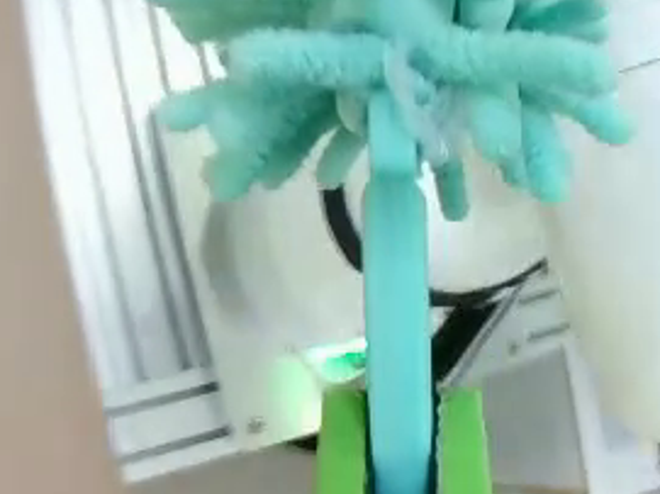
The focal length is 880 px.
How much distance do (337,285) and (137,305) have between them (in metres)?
0.147

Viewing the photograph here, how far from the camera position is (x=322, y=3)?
118mm

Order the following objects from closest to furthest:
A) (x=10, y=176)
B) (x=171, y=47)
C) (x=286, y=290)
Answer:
(x=10, y=176) < (x=286, y=290) < (x=171, y=47)

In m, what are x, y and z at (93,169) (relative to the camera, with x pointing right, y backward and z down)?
(-0.155, -0.562, -0.050)

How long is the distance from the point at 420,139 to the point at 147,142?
0.479 meters

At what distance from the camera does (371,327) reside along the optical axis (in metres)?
0.134

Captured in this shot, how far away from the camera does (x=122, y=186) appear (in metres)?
0.568

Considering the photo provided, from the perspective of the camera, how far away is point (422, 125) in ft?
0.403

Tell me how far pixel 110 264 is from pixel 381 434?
45.0 centimetres

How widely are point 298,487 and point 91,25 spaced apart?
1.128 ft

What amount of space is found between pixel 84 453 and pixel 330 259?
0.557ft

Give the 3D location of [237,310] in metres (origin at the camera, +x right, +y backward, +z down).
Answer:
(-0.060, -0.567, 0.041)

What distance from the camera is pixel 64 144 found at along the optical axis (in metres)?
0.557

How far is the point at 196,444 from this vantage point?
1.835 feet

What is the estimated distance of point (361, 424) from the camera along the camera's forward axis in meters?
0.137

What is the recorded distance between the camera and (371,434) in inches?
5.25

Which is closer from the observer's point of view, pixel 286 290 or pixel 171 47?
pixel 286 290

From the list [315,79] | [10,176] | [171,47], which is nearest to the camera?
[315,79]

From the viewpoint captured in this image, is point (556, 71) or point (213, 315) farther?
point (213, 315)

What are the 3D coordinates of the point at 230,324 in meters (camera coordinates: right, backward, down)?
(-0.065, -0.572, 0.051)

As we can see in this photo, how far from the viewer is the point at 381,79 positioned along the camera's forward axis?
11.8 cm

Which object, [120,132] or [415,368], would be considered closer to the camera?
[415,368]

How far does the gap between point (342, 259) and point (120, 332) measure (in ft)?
0.565
